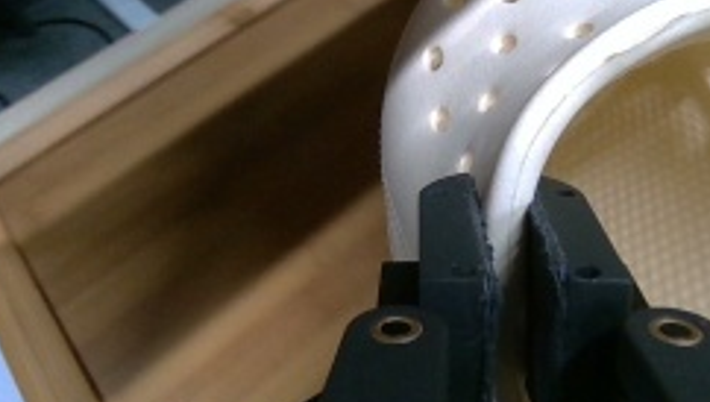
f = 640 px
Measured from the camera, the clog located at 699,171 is 166 mm away.
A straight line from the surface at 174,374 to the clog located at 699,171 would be 186 mm long.
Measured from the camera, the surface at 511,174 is 92 mm away.
